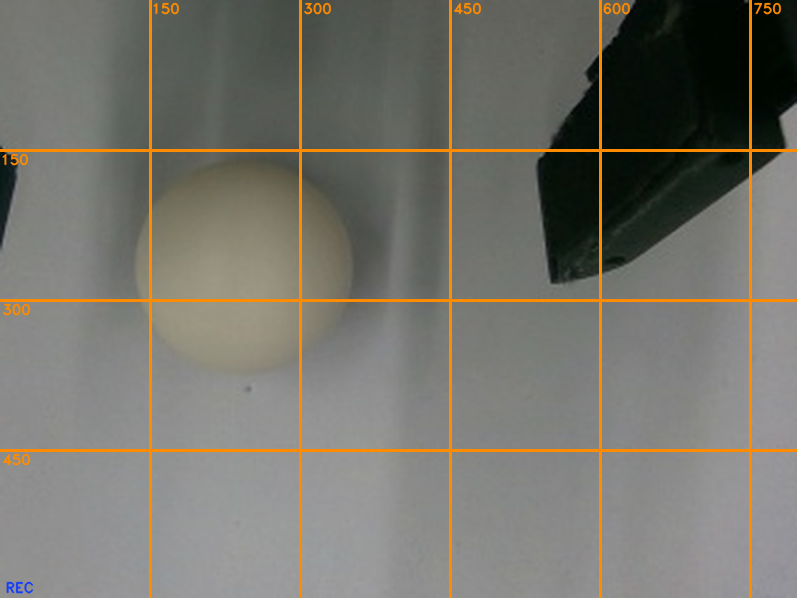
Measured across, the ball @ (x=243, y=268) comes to 4 centimeters.
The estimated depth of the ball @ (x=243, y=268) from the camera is 9 centimeters.
